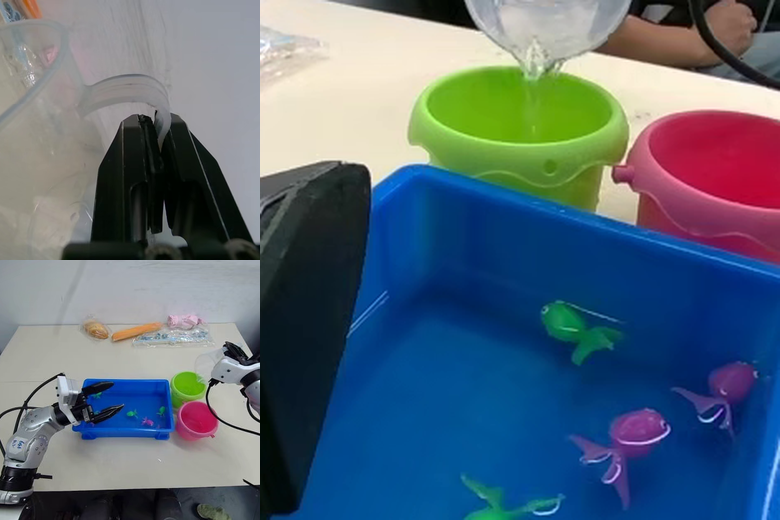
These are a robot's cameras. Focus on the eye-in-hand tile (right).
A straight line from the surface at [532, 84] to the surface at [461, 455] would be 8 inches long.
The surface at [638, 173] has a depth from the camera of 12 inches.
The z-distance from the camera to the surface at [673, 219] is 12 inches.
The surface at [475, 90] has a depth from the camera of 15 inches.
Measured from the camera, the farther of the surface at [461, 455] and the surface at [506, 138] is the surface at [506, 138].
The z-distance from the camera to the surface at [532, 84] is 14 inches.
